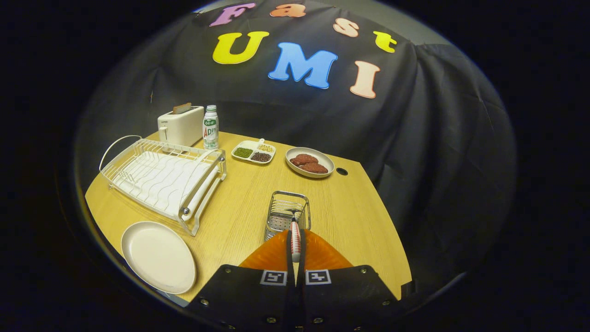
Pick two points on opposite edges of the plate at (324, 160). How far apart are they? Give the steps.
Actual size ≈ 19.4 cm
Opposite edges: (285, 154), (333, 170)
Apparent size = sqrt((333 - 285)^2 + (170 - 154)^2) = 51 px
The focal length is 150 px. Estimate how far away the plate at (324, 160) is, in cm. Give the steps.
Distance = focal length * actual size / apparent size = 150 * 19.4 / 51 = 57.1 cm
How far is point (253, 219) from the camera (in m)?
0.303
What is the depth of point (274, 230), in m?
0.237
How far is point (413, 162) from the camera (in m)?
0.702
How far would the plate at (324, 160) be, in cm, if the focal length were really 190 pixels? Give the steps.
Distance = focal length * actual size / apparent size = 190 * 19.4 / 51 = 72.3 cm
